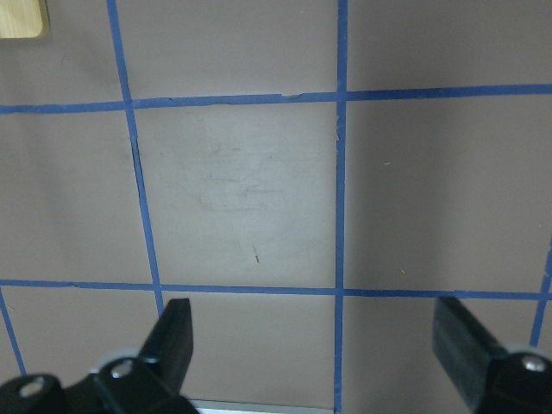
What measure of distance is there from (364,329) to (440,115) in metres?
0.282

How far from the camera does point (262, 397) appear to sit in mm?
583

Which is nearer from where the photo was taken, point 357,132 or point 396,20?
point 396,20

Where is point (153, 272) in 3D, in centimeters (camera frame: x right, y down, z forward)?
(-17.1, 8.7, 53.1)

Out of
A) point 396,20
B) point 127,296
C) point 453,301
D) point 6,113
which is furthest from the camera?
point 127,296

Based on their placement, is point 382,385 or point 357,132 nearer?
point 357,132

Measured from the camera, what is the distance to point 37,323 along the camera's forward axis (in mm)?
584

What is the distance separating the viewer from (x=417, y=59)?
40.7 centimetres

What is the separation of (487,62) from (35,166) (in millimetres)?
526

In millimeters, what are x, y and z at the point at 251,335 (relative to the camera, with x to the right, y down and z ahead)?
(-43, 176, 547)

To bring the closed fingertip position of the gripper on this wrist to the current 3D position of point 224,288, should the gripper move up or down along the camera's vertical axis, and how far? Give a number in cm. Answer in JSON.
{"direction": "down", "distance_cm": 7.0}

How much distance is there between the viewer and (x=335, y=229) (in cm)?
48.1

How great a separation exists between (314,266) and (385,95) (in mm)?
218

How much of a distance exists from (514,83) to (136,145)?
1.355 ft

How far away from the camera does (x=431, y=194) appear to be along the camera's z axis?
452 millimetres

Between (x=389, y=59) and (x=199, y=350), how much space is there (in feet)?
1.467

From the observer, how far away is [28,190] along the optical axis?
510 mm

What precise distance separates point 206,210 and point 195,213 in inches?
0.58

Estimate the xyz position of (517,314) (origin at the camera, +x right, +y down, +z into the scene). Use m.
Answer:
(0.286, 0.133, 0.491)

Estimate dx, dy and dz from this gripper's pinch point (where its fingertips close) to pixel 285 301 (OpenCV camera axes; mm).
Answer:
(-9, 86, 364)

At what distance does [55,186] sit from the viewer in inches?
19.82

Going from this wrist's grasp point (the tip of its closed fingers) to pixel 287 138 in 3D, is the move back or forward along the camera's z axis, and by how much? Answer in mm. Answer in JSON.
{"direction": "forward", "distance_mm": 290}

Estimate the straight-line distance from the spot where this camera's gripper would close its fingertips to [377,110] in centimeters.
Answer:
31.6

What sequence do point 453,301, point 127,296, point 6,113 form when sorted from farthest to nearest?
point 127,296 > point 6,113 > point 453,301

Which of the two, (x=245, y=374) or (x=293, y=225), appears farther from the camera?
(x=245, y=374)

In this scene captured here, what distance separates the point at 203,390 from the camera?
59.1 cm

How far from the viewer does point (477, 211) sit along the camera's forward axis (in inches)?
17.83
